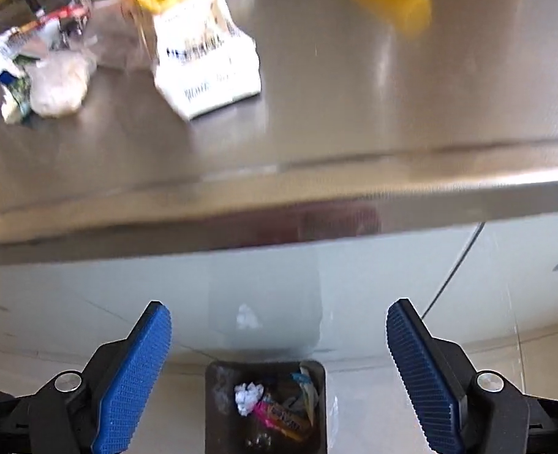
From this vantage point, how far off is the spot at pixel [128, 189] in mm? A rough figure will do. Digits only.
179
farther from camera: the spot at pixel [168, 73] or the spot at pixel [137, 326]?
spot at pixel [168, 73]
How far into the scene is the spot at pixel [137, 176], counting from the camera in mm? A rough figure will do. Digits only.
182
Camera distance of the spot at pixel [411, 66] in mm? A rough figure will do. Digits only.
181
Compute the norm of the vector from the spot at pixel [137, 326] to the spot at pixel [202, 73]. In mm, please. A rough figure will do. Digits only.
126
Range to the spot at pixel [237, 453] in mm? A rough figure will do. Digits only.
603
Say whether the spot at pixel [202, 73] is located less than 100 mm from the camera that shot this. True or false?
false
